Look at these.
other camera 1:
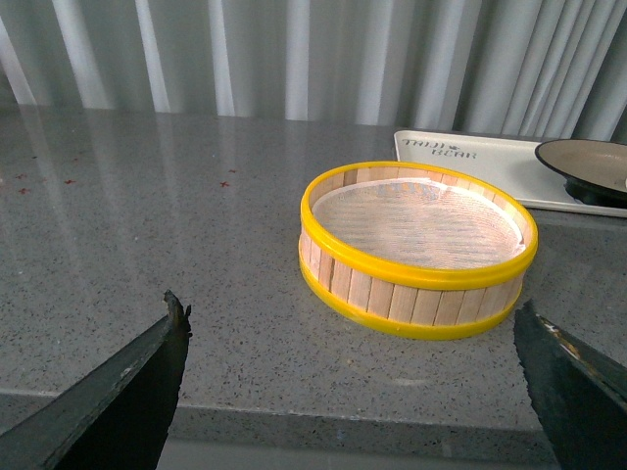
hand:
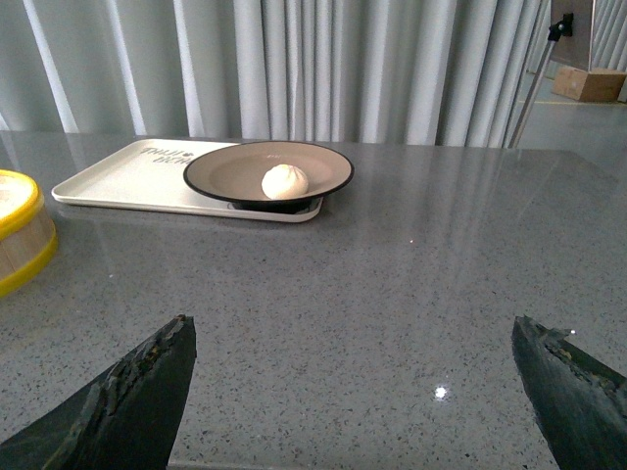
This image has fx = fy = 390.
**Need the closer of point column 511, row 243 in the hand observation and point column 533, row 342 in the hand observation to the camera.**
point column 533, row 342 in the hand observation

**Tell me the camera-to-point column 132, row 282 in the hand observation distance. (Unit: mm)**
381 millimeters

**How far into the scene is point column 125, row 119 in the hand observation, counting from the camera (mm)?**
828 millimeters

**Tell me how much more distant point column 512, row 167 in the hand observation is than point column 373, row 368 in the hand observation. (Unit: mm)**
391 millimeters

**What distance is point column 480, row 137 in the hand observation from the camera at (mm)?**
777 millimeters

